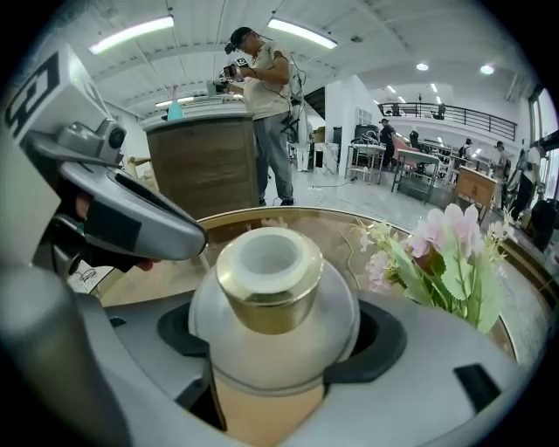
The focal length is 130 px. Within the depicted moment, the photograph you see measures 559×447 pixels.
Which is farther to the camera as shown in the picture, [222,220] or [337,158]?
[337,158]

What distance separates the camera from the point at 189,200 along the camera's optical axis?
549mm

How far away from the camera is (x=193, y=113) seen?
11.339 feet

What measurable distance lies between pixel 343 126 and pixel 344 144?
45.6 cm

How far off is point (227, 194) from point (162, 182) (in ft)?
1.00

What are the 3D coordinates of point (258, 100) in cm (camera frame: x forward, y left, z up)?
(78.2, 13.9, 90.1)

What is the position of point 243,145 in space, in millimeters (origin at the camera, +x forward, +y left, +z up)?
(551, 158, 349)

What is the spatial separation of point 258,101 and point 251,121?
516mm

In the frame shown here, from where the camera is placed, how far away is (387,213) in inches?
47.19

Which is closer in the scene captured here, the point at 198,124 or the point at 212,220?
the point at 212,220

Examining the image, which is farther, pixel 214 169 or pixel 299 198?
pixel 299 198

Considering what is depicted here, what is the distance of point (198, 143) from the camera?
1.522ft

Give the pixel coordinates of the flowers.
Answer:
[445,254]

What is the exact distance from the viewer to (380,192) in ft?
6.03

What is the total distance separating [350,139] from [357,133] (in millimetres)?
224

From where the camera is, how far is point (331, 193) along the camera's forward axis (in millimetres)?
1773

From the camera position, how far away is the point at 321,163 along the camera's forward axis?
120.38 inches

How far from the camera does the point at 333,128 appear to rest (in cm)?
308.6
